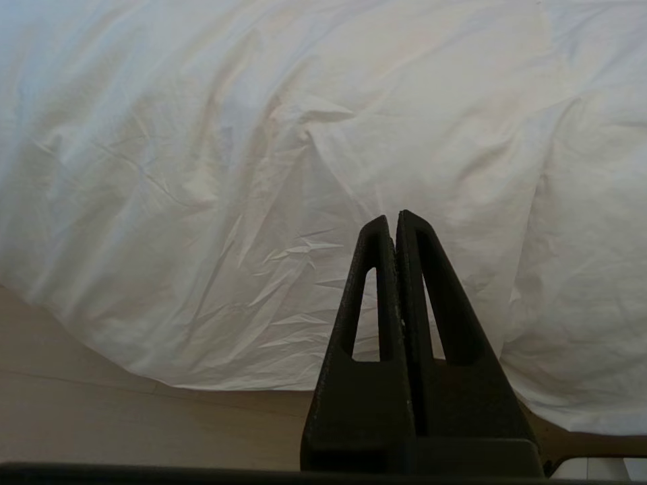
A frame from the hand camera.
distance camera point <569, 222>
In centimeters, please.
39.5 centimeters.
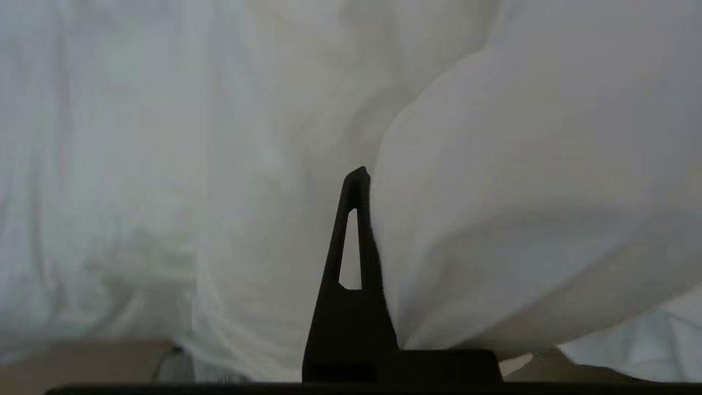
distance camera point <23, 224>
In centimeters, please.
33.3 centimeters.
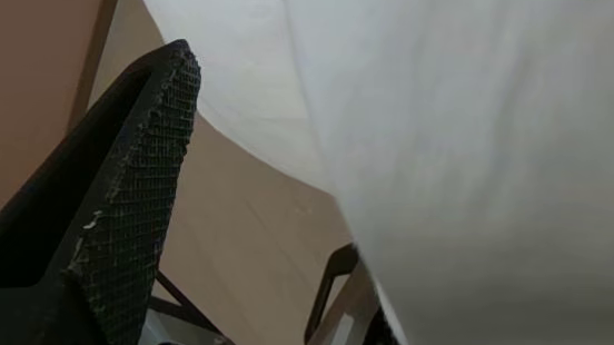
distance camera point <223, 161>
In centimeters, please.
148.3 centimeters.
